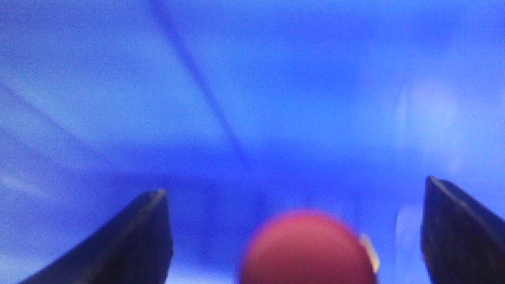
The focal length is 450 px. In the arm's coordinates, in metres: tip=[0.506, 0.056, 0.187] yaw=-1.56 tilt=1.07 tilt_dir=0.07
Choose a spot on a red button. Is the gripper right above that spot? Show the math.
Red button: at (308, 270)
Spot straight below the gripper: (302, 245)
Offset right in the image ≈ 0.002 m
Offset up in the image ≈ -0.007 m
Image right, in the arm's axes = (cos(yaw), sin(yaw)) = (cos(-1.56), sin(-1.56)) = (0.011, -1.000)
Image up, in the arm's axes = (-sin(yaw), cos(yaw)) = (1.000, 0.011)
Move = offset right * image right + offset up * image up = 0.002 * (0.011, -1.000) + (-0.007) * (1.000, 0.011) = (-0.007, -0.002) m
New position = tip + move = (0.506, 0.056) + (-0.007, -0.002) = (0.499, 0.054) m
Distance to move = sqrt((-0.007)^2 + (-0.002)^2) = 0.007 m
Lined up (within 0.02 m)? 0.007 < 0.02, so yes
